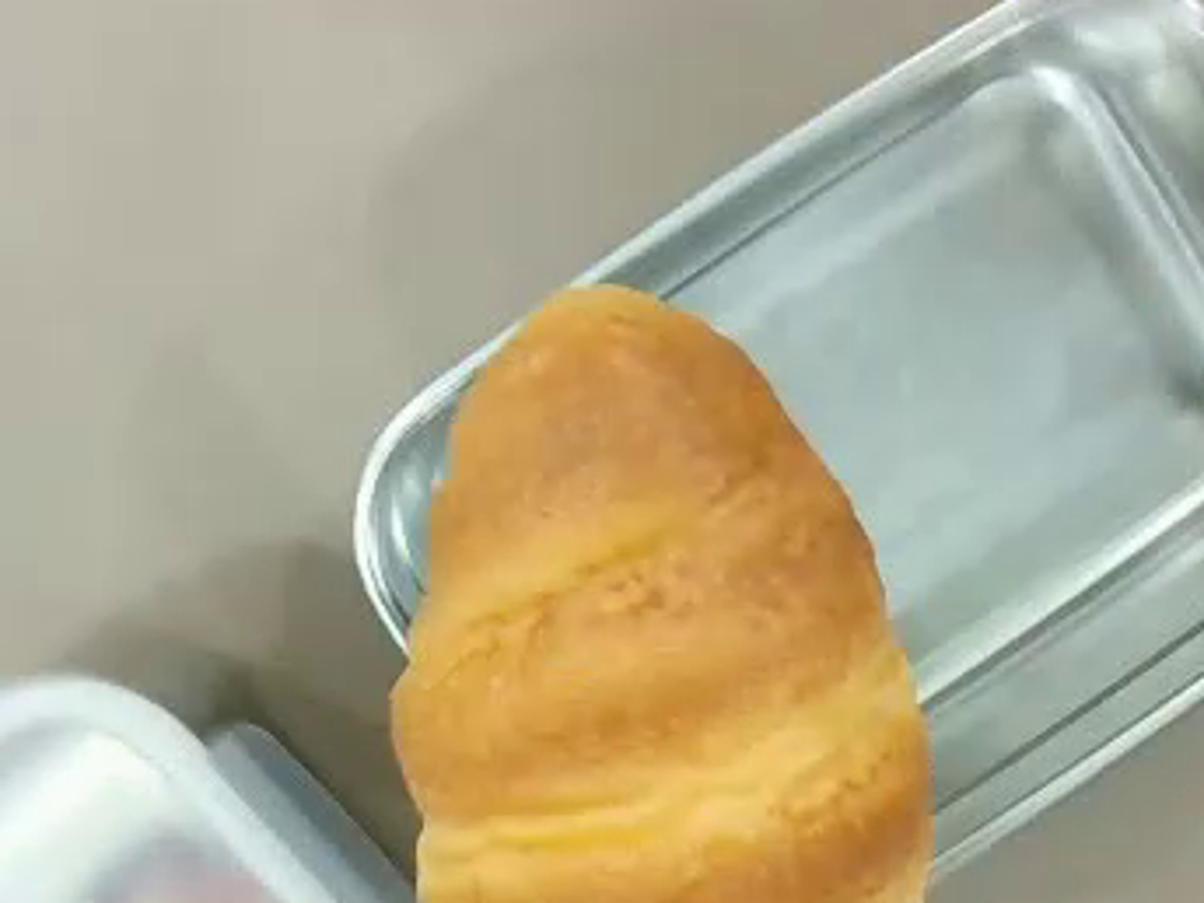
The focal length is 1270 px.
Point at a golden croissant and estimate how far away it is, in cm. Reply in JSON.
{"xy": [656, 803], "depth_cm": 9.8}
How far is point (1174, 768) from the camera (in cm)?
29.1
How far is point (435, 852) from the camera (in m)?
0.106
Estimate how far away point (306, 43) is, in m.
0.239
